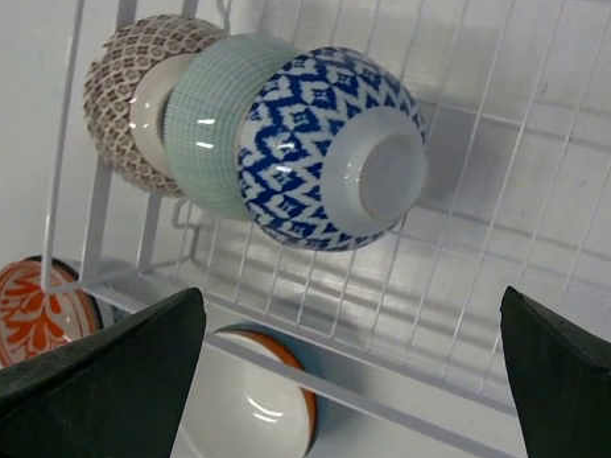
Judging by the image, how wide do you think the blue-white bowl at column 333, row 161 is?

I'd say 94 millimeters.

If I'm looking through this camera, how far away is the blue-white bowl at column 333, row 161?

Maybe 249 millimeters.

Of the green bowl at column 213, row 98 and the dish rack at column 597, row 94, which is a longer way from the camera?

The dish rack sits farther back.

